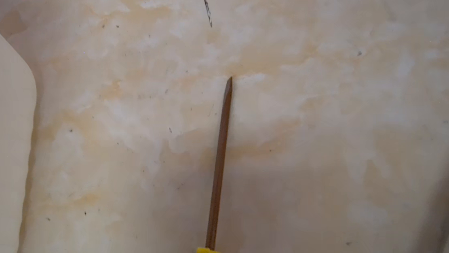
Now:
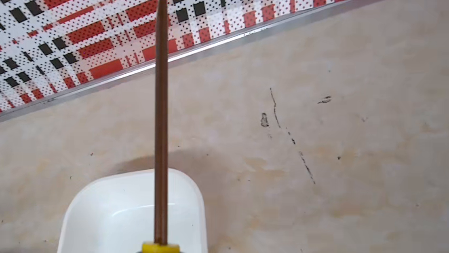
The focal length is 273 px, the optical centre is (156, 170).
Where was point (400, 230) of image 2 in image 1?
[325, 94]
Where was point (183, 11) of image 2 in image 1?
out of view
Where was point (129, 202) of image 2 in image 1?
out of view
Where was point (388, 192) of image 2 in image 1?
[320, 35]
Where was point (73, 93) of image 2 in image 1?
out of view
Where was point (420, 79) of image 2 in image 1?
out of view
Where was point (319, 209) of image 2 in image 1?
[209, 66]
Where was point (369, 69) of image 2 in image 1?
out of view
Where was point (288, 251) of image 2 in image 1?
[151, 133]
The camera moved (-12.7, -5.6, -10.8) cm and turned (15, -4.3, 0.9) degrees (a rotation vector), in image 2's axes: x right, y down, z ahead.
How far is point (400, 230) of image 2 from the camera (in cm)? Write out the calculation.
Match in image 1: (325, 94)
Lens distortion: small, but non-square pixels can throw off triangulation
Depth by eye ≈ 26.2 cm
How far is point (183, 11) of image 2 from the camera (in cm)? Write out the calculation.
Match in image 1: out of view, so can't triangulate
Depth by eye ≈ 46.1 cm
